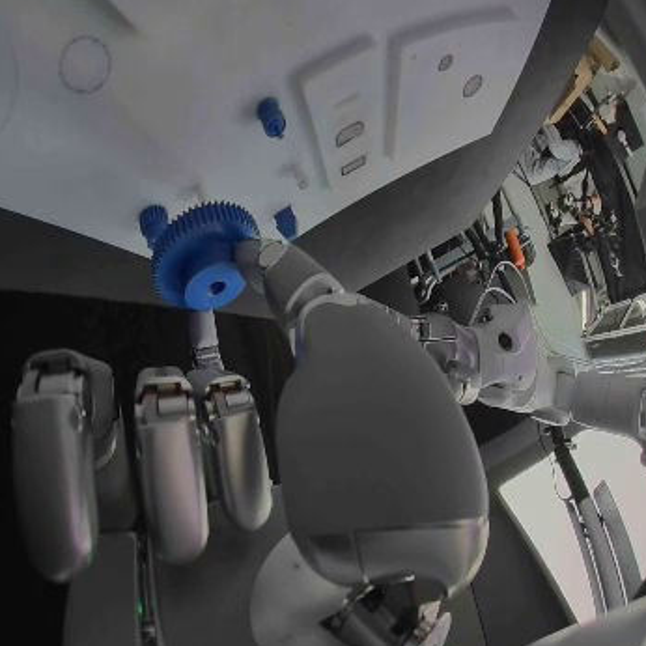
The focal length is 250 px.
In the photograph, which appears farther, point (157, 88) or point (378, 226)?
point (378, 226)

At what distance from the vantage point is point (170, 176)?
0.131 metres

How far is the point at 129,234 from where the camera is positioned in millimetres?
146

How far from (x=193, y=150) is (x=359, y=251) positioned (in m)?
0.359

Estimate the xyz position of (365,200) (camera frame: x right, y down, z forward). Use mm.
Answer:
(54, -119, 297)

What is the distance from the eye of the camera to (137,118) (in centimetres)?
8.8

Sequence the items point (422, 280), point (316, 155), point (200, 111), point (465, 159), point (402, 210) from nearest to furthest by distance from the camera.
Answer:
point (200, 111)
point (316, 155)
point (465, 159)
point (402, 210)
point (422, 280)

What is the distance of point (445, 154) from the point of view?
262 mm

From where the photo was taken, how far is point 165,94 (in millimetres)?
88

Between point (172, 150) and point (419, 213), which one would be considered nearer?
point (172, 150)

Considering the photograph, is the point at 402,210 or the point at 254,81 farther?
the point at 402,210

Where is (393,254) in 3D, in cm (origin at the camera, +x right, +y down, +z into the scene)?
(16.4, -12.6, 57.0)

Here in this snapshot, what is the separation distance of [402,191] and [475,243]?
61.9 centimetres

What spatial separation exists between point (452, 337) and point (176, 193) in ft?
0.947

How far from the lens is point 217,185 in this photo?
16.2cm

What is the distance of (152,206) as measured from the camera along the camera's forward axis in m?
0.140

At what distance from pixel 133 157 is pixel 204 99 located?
4.8cm

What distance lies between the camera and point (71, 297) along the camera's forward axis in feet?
0.507

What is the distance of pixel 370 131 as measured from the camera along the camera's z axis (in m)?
0.177

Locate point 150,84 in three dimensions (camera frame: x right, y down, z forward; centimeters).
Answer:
(-7.5, -9.3, 7.9)

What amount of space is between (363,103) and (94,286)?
0.255 metres

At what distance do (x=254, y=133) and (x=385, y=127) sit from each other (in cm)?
10.7

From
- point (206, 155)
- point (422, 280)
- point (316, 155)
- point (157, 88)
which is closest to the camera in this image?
point (157, 88)
